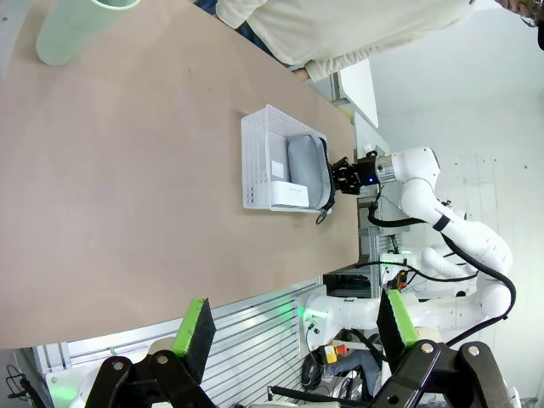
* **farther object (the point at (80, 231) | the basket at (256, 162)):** The basket at (256, 162).
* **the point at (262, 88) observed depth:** 712 mm.
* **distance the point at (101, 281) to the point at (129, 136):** 213 mm.
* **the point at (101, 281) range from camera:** 364 mm.
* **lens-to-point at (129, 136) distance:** 416 mm.
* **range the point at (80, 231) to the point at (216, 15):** 641 mm.
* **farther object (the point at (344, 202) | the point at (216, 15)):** The point at (344, 202).
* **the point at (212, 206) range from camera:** 554 mm.
